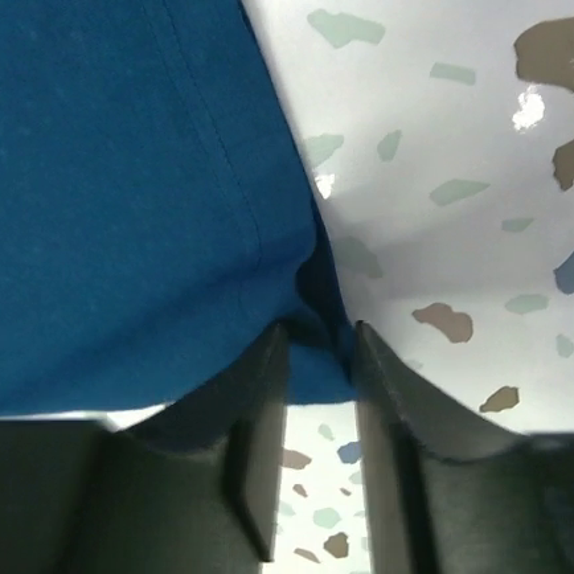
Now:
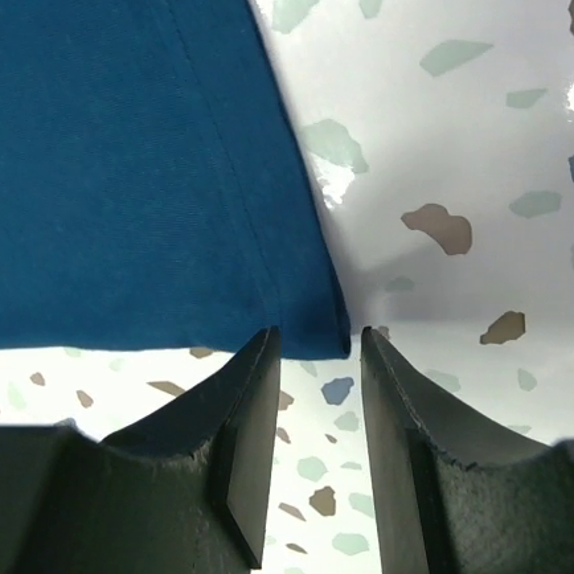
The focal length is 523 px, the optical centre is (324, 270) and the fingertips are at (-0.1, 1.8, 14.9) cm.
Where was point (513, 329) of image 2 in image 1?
[508, 400]
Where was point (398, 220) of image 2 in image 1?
[410, 315]
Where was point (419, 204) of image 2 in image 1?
[428, 303]
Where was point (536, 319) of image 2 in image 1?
[527, 392]
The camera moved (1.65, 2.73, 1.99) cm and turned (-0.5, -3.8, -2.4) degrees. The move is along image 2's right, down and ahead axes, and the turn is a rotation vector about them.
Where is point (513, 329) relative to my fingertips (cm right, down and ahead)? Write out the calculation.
Match in image 1: (508, 400)
Lens distortion: small
With the camera's turn undone = (508, 400) rotated by (0.5, 3.8, 2.4) degrees = (542, 407)
Parallax in y = 407 - 329 = 78 px
Pixels from centre = 407 - 270 = 137 px
Depth = (focal length * move down - pixels from centre * move ahead) / parallax = (523 * 2.73 - 137 * 1.99) / 78 = (1427.79 - 272.63) / 78 = 1155.16 / 78 = 14.8 cm
Right of the camera = (x - centre x) * depth / focal length = (513 - 324) * 14.8 / 523 = 5.3 cm
Down from the camera = (y - centre y) * depth / focal length = (329 - 270) * 14.8 / 523 = 1.7 cm
From the fingertips = (right, down, depth) - fingertips = (5.3, 1.7, 14.8) - (-0.1, 1.8, 14.9) = (5.4, -0.1, -0.1) cm
If I closed now, would that point be between the fingertips? no
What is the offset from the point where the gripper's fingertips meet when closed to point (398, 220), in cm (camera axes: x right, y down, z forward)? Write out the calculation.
Match in image 1: (410, 315)
Lens distortion: small
With the camera's turn undone = (410, 315) rotated by (0.5, 3.8, 2.4) degrees = (444, 315)
Parallax in y = 315 - 220 = 95 px
Pixels from centre = 315 - 270 = 45 px
Depth = (focal length * move down - pixels from centre * move ahead) / parallax = (523 * 2.73 - 45 * 1.99) / 95 = (1427.79 - 89.55) / 95 = 1338.24 / 95 = 14.1 cm
Right of the camera = (x - centre x) * depth / focal length = (398 - 324) * 14.1 / 523 = 2.0 cm
Down from the camera = (y - centre y) * depth / focal length = (220 - 270) * 14.1 / 523 = -1.3 cm
From the fingertips = (right, down, depth) - fingertips = (2.0, -1.3, 14.1) - (-0.1, 1.8, 14.9) = (2.1, -3.1, -0.8) cm
If I closed now, would that point be between the fingertips? no
